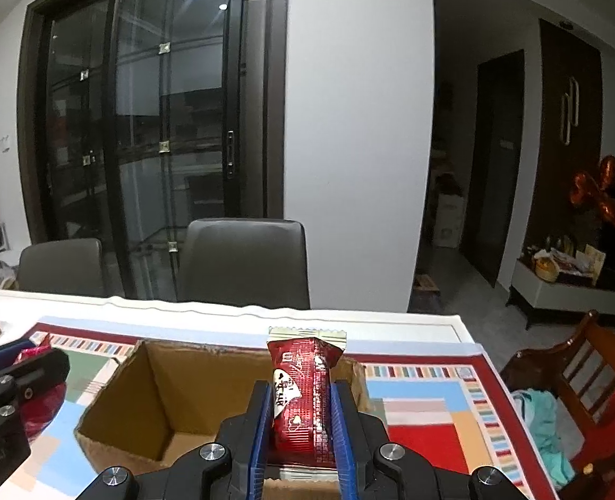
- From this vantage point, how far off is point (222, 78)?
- Approximately 1.289 meters.
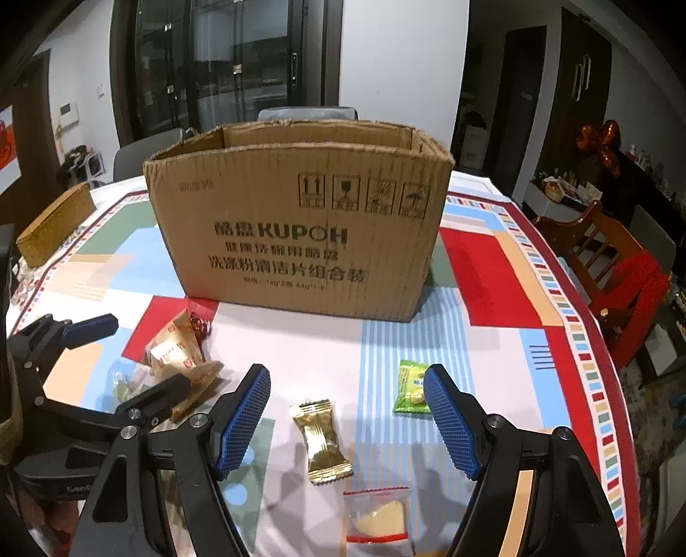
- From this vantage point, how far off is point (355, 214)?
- Approximately 0.165 meters.
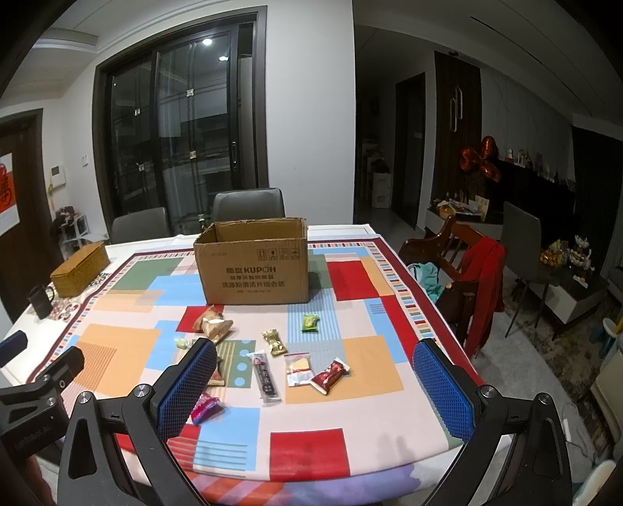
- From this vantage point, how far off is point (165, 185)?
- Approximately 1.576 meters.
